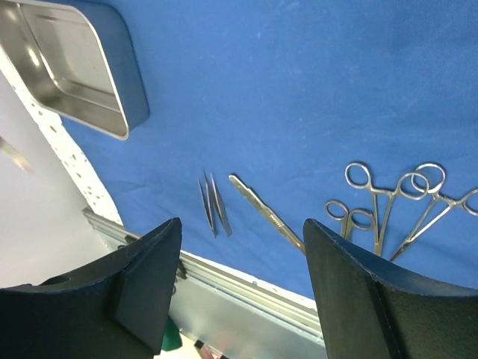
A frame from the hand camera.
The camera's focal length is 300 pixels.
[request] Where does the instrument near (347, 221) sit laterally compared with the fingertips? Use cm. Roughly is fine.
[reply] For the instrument near (347, 221): 11 centimetres right.
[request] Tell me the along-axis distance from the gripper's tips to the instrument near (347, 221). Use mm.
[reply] Close to 89 millimetres.
